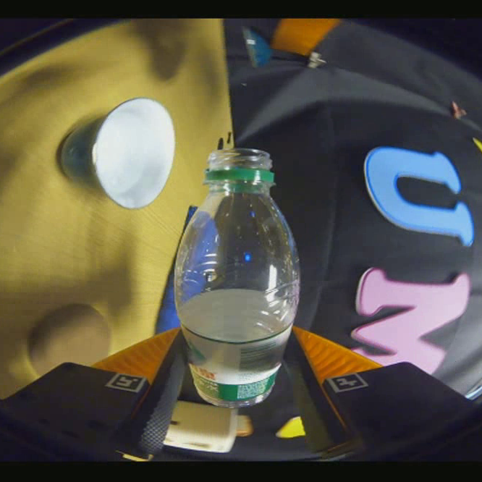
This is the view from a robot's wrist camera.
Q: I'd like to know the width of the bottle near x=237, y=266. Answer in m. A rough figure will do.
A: approximately 0.06m
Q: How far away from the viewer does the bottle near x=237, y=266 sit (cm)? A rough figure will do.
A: approximately 10cm
